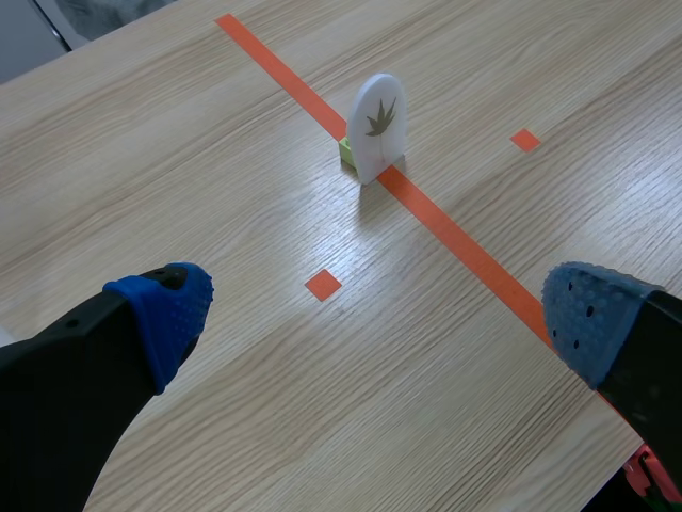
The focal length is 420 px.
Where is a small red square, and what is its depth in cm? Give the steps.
Pixel: (323, 285)
Edge pixels: (313, 294), (333, 276)
Size in the image = sqrt((333 - 313)**2 + (294 - 276)**2) = 27 px
Real size ~ 2.0 cm
Depth = focal length * real size / size in the image = 420 * 2.0 / 27 = 31.1 cm
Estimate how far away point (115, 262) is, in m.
0.332
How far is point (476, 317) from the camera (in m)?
0.294
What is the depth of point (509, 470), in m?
0.252
